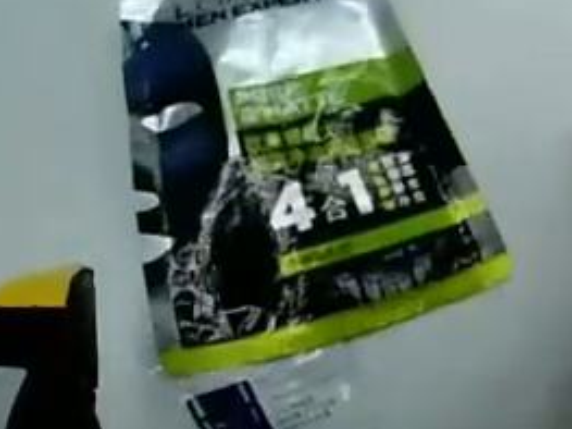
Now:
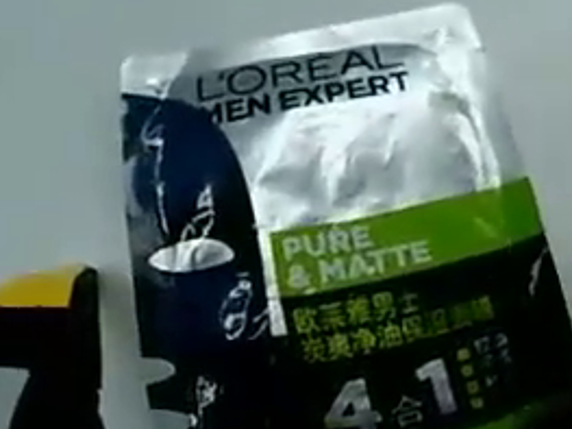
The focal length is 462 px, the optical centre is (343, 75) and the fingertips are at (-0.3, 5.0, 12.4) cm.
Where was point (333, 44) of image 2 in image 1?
out of view
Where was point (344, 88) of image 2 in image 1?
[277, 0]
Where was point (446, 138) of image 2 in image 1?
[349, 29]
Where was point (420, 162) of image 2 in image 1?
[331, 45]
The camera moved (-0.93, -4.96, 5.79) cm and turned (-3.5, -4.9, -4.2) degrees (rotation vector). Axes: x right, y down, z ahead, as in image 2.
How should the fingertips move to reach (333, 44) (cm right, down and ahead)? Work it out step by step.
Match in image 1: out of view, so can't triangulate
Depth by eye ≈ 15.1 cm
Right of the camera = (x - centre x) * depth / focal length = (333 - 343) * 15.1 / 462 = -0.3 cm
Down from the camera = (y - centre y) * depth / focal length = (44 - 75) * 15.1 / 462 = -1.0 cm
Offset = (right, down, depth) - fingertips = (-0.3, -1.0, 15.1) - (-0.3, 5.0, 12.4) = (0.0, -6.0, 2.7) cm
Would the fingertips close on that exact spot? no
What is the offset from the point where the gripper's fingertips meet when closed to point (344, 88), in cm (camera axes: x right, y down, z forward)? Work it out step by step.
Match in image 1: (277, 0)
Lens distortion: small
With the camera's turn undone = (277, 0) rotated by (3.5, 4.9, 4.2) degrees = (323, -32)
Disparity in y = -32 - 88 = -120 px
Pixels from centre = -32 - 75 = -107 px
Depth = (focal length * move down - pixels from centre * move ahead) / disparity = (462 * (-4.96) - (-107) * 5.79) / (-120) = (-2291.52 - (-619.53)) / (-120) = -1671.99 / (-120) = 13.9 cm
Right of the camera = (x - centre x) * depth / focal length = (344 - 343) * 13.9 / 462 = 0.0 cm
Down from the camera = (y - centre y) * depth / focal length = (88 - 75) * 13.9 / 462 = 0.4 cm
Offset = (right, down, depth) - fingertips = (0.0, 0.4, 13.9) - (-0.3, 5.0, 12.4) = (0.3, -4.6, 1.5) cm
Would the fingertips close on that exact spot? no
